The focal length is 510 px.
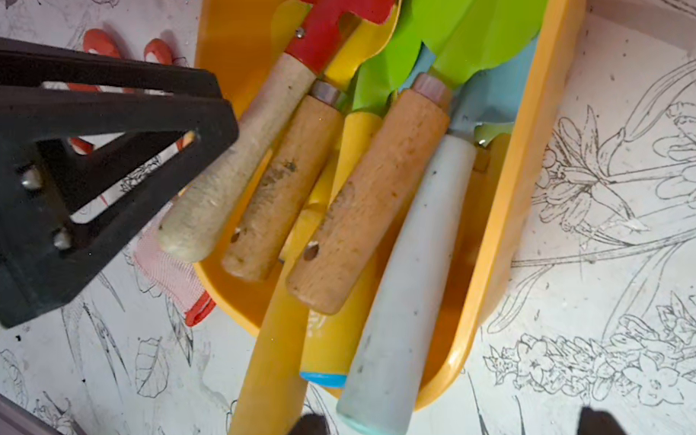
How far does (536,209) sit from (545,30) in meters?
0.095

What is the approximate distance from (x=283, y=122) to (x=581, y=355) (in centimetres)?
15.9

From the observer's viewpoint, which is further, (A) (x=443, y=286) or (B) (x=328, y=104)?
(B) (x=328, y=104)

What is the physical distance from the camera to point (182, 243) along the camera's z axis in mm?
222

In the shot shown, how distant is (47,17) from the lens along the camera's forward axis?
48.0 centimetres

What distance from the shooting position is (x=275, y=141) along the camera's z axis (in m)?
0.232

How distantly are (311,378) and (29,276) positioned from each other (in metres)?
0.091

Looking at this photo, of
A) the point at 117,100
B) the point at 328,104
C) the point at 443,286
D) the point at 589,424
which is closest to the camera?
the point at 589,424

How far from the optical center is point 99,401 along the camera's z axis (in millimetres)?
505

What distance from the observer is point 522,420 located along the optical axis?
0.789ft

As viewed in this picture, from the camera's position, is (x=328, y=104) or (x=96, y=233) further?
(x=328, y=104)

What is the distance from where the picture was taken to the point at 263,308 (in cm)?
26.0

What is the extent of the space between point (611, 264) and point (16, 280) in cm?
20.1

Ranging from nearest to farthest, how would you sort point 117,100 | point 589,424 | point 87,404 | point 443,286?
point 589,424
point 117,100
point 443,286
point 87,404

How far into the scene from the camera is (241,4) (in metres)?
0.242

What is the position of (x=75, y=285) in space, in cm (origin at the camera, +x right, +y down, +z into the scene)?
(-7.7, 1.7, 17.4)

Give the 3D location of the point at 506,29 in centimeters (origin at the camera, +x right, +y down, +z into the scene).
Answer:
(5.8, -6.4, 17.5)

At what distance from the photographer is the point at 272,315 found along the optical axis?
21.5cm

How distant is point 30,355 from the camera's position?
581 millimetres

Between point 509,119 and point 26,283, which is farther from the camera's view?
point 509,119

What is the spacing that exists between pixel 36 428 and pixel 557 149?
0.576 meters

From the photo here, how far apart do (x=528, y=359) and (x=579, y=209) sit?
0.071 meters

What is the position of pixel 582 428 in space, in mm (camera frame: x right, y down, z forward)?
(44, 36, 93)
